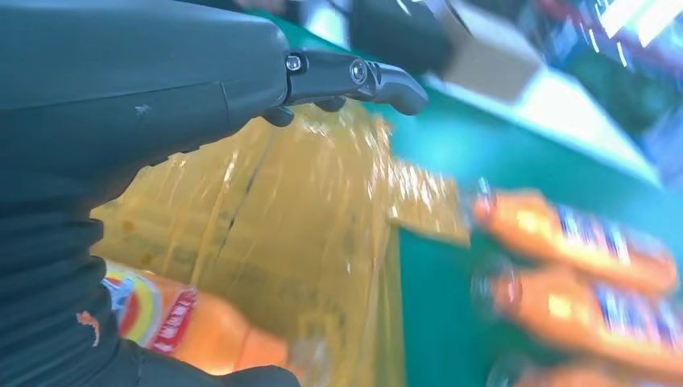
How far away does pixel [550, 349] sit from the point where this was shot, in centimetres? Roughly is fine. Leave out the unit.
38
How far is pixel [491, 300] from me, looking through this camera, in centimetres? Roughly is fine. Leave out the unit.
40
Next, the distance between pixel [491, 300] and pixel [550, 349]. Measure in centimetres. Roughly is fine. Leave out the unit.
8
